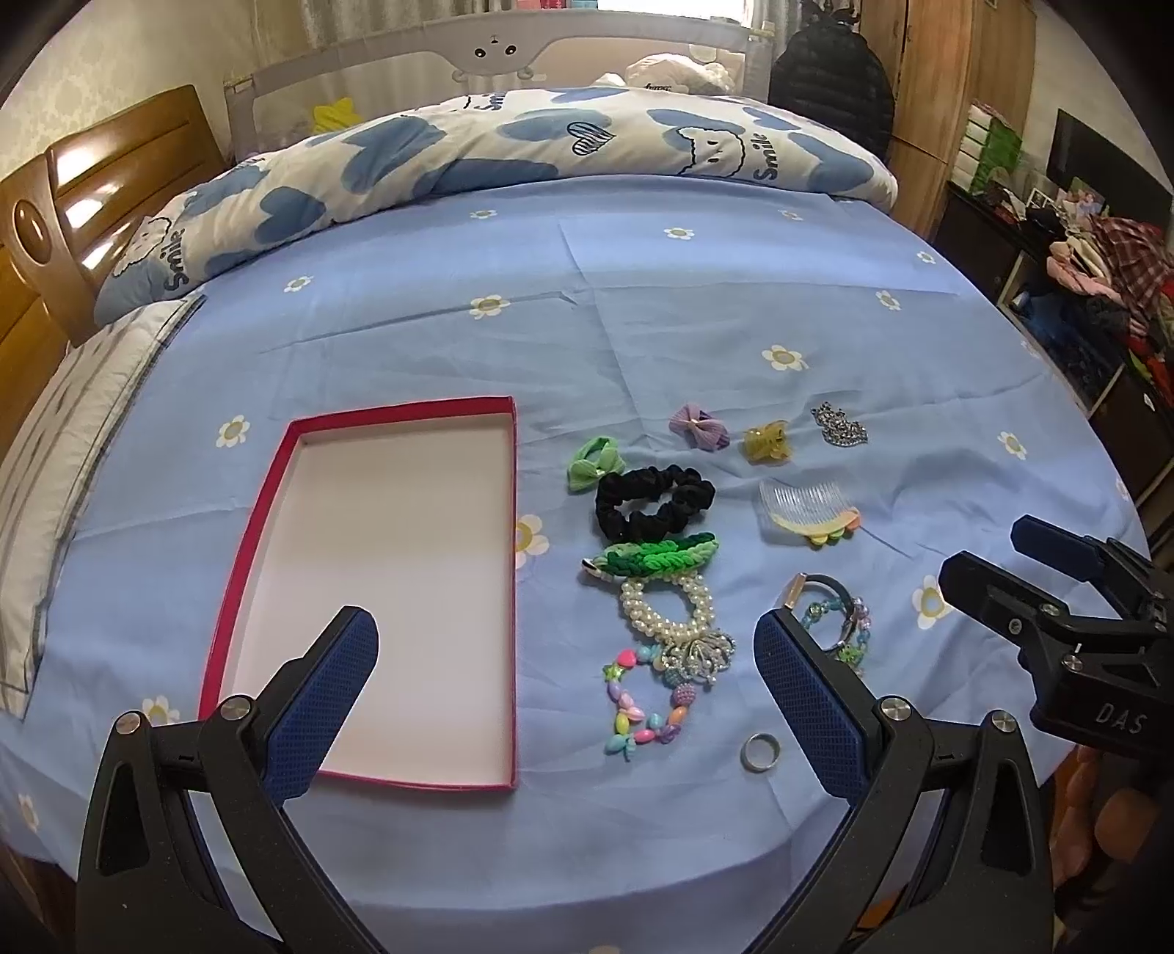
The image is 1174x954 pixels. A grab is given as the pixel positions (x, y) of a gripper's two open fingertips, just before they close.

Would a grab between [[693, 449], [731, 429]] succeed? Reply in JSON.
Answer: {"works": true}

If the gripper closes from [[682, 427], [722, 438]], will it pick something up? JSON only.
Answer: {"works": false, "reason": "slips"}

